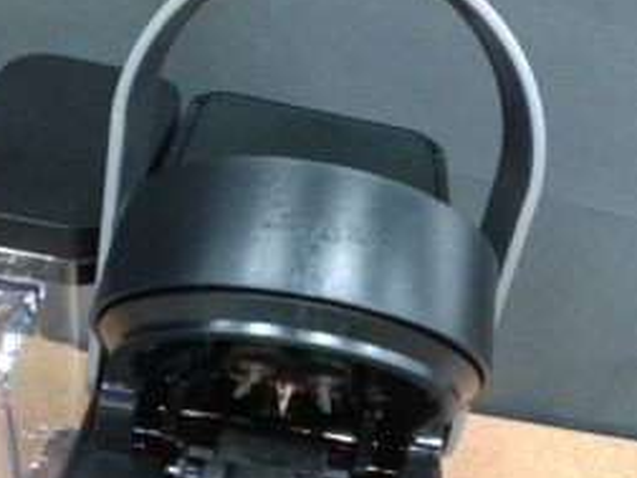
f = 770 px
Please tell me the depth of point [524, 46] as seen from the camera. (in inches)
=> About 19.9 in from the camera.
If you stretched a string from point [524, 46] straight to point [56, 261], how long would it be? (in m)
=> Looks like 0.348 m.
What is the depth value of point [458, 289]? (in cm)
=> The depth is 18.2 cm.
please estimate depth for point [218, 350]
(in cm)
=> Roughly 22.0 cm.
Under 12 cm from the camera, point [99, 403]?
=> No.
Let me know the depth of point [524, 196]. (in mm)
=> Estimated at 218 mm.
